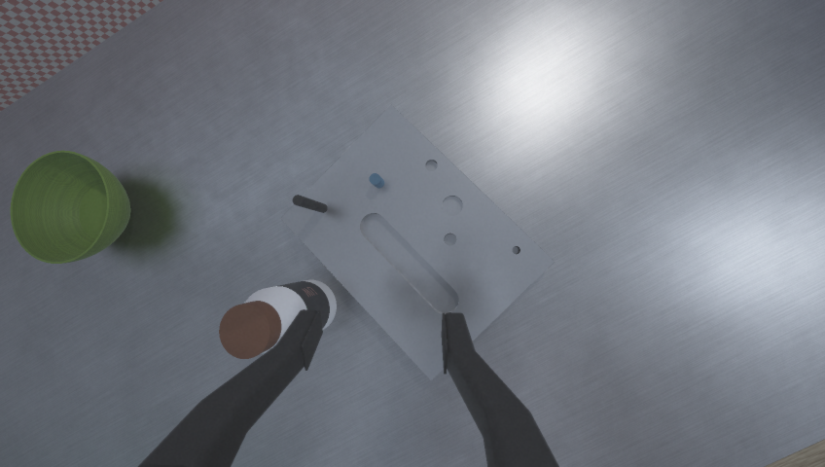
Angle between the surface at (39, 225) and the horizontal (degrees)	66
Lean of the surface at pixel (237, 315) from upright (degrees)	90
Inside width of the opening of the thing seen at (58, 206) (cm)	9
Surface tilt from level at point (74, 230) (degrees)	49
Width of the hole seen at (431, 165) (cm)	1
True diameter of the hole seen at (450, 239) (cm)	1
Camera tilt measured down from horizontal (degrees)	82
